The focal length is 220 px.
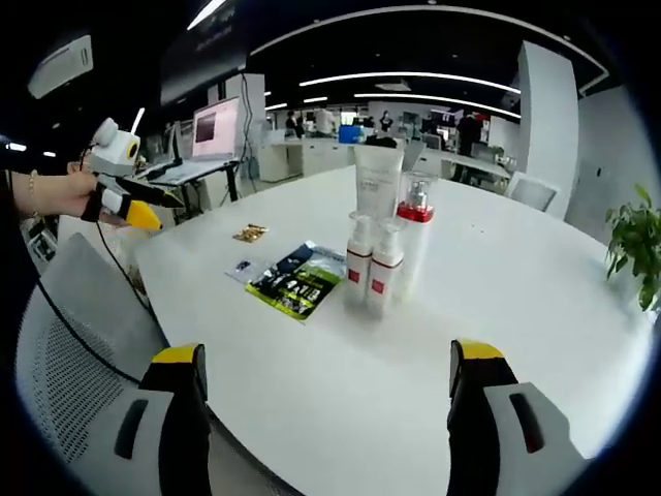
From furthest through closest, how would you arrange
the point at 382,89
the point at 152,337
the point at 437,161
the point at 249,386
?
the point at 382,89
the point at 437,161
the point at 152,337
the point at 249,386

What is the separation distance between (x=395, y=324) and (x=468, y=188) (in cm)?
89.8

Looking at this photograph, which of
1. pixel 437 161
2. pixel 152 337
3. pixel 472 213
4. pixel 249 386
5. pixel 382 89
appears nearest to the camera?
pixel 249 386

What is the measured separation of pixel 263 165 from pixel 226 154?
10.390ft

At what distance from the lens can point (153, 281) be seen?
32.0 centimetres

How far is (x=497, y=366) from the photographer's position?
0.061 meters

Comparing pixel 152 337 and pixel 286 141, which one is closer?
pixel 152 337

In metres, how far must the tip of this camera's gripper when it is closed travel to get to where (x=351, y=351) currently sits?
0.108

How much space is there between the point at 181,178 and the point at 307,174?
107.24 inches

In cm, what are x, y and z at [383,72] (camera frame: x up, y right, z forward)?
(389.4, 126.7, 354.4)

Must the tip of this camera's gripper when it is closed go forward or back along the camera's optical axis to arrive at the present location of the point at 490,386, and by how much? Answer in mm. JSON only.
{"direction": "back", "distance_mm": 77}

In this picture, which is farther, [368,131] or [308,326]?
[368,131]

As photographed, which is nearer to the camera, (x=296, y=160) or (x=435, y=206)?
(x=435, y=206)

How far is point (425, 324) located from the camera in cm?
24.1

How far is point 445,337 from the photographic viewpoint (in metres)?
0.220

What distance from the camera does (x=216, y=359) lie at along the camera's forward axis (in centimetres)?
20.3

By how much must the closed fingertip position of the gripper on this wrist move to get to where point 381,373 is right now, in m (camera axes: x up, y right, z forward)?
(-0.071, 0.045, 0.064)

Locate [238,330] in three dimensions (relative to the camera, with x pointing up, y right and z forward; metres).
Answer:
(-0.100, -0.109, 0.243)

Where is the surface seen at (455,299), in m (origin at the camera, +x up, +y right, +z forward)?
(-0.073, 0.189, 0.273)

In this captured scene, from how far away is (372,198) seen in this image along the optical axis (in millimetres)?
253

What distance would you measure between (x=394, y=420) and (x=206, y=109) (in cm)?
108.4

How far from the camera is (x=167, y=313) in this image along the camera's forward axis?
0.256 metres

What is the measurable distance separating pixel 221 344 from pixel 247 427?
10.9 cm

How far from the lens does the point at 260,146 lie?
11.265ft

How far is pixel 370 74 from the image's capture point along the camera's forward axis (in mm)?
3686

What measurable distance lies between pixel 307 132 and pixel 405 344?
16.157ft

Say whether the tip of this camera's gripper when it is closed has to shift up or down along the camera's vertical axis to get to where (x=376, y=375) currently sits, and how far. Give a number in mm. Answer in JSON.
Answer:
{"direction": "down", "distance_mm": 72}
